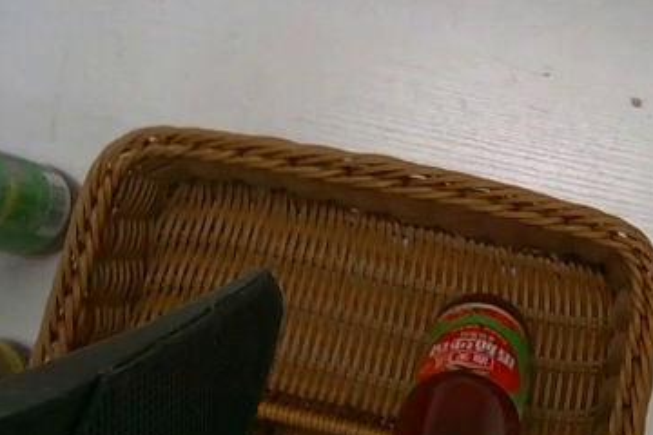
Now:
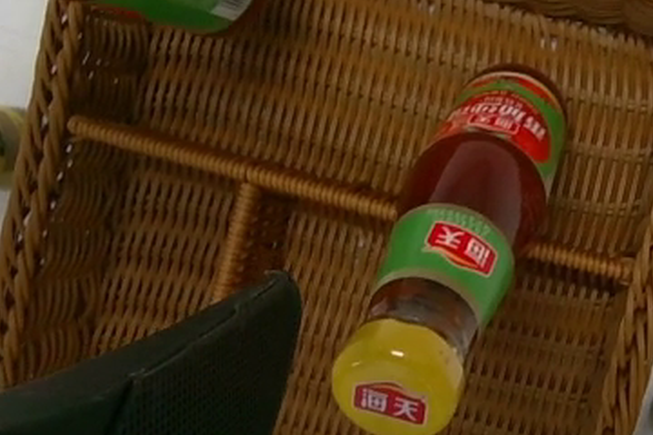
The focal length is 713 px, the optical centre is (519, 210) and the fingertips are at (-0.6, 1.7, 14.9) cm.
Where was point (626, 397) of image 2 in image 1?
out of view
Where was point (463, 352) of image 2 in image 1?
out of view
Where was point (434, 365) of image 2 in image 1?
out of view
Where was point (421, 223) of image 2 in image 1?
out of view
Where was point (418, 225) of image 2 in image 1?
out of view
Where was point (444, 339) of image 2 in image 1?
out of view
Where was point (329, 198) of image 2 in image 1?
[319, 425]
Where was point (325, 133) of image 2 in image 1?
[308, 355]
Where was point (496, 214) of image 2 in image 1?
out of view
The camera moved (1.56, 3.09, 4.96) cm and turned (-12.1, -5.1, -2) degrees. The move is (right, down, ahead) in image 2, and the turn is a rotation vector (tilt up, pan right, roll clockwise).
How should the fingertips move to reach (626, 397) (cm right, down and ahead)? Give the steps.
Match in image 1: out of view, so can't triangulate
Estimated depth: about 29.8 cm
Right of the camera = (x - centre x) * depth / focal length = (626 - 519) * 29.8 / 713 = 4.5 cm
Down from the camera = (y - centre y) * depth / focal length = (397 - 210) * 29.8 / 713 = 7.8 cm
Offset = (right, down, depth) - fingertips = (4.5, 7.8, 29.8) - (-0.6, 1.7, 14.9) = (5.1, 6.1, 14.9) cm
Between the fingers? no
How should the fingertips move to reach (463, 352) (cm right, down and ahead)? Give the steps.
Match in image 1: out of view, so can't triangulate
Estimated depth: about 19.1 cm
Right of the camera = (x - centre x) * depth / focal length = (463 - 519) * 19.1 / 713 = -1.5 cm
Down from the camera = (y - centre y) * depth / focal length = (352 - 210) * 19.1 / 713 = 3.8 cm
Offset = (right, down, depth) - fingertips = (-1.5, 3.8, 19.1) - (-0.6, 1.7, 14.9) = (-0.9, 2.1, 4.2) cm
Between the fingers? no
